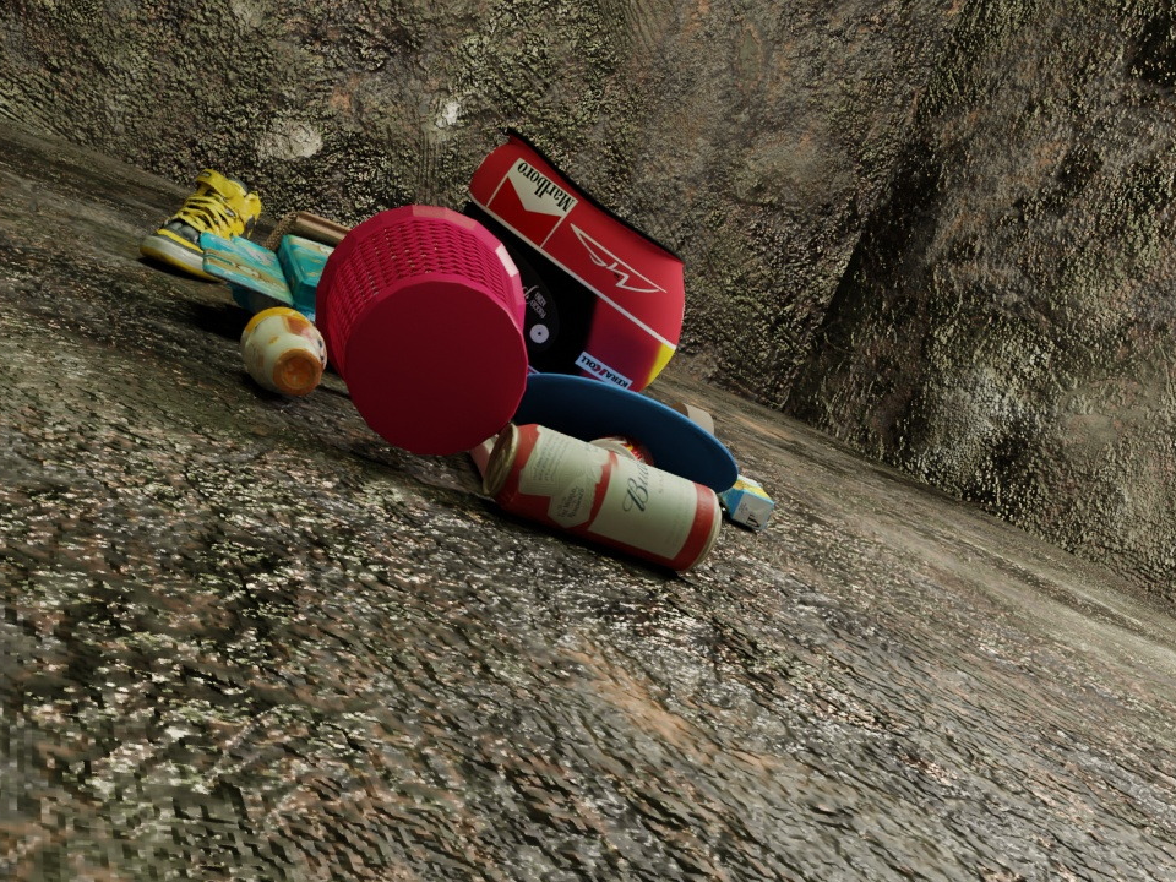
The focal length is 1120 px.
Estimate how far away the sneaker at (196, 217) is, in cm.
136.9
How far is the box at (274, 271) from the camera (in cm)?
113.0
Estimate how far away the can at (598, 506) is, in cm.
81.8
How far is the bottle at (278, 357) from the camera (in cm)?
87.2
